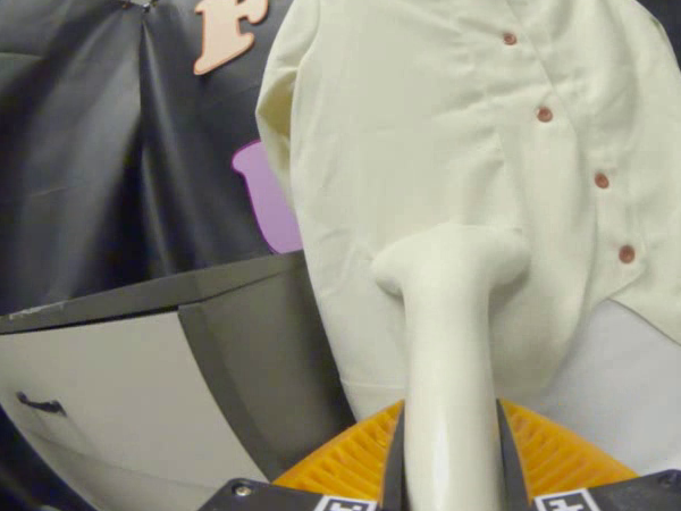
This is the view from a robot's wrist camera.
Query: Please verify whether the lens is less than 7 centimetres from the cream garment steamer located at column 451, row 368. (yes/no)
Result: No.
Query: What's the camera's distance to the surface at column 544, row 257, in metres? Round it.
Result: ~0.26 metres.
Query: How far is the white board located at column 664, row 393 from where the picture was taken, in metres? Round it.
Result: ~0.23 metres.
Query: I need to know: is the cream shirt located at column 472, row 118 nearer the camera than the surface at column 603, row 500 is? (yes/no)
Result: No.
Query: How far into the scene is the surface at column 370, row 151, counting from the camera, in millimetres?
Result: ~297 millimetres.
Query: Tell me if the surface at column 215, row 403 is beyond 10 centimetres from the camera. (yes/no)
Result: Yes.
